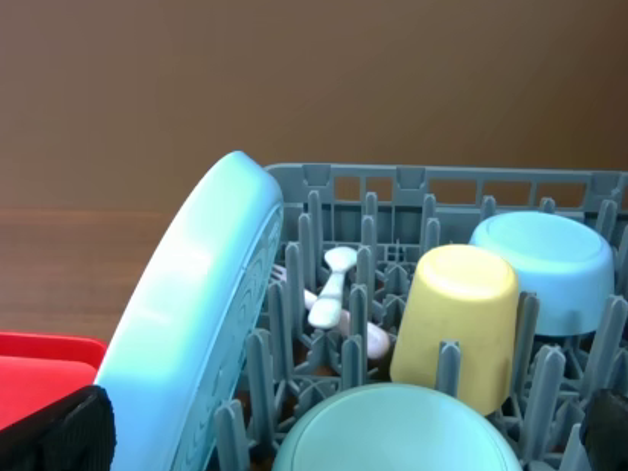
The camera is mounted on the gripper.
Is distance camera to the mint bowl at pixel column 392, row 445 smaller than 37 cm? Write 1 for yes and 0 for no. 1
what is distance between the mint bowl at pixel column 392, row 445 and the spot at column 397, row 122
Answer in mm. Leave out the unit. 444
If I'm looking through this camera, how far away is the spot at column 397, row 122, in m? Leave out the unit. 0.573
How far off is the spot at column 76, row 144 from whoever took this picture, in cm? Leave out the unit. 63.3
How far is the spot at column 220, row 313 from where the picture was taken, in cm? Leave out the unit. 14.1
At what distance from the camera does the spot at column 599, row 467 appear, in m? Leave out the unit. 0.086
